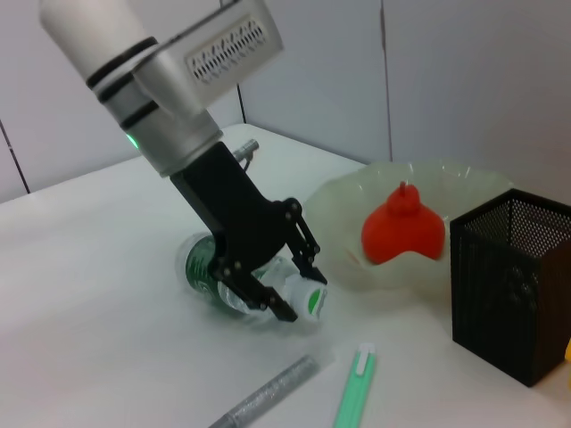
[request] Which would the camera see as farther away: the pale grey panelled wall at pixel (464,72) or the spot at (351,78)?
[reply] I'd go with the spot at (351,78).
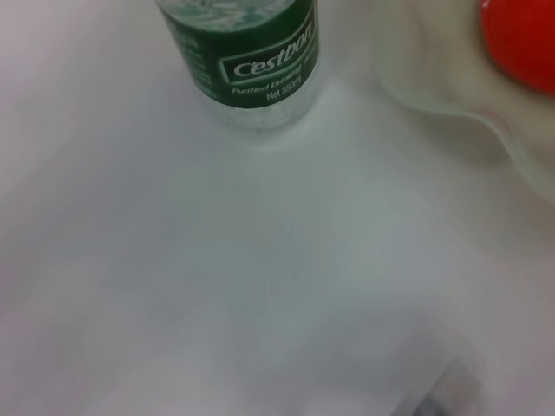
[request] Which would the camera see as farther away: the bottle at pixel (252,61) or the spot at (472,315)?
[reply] I'd go with the spot at (472,315).
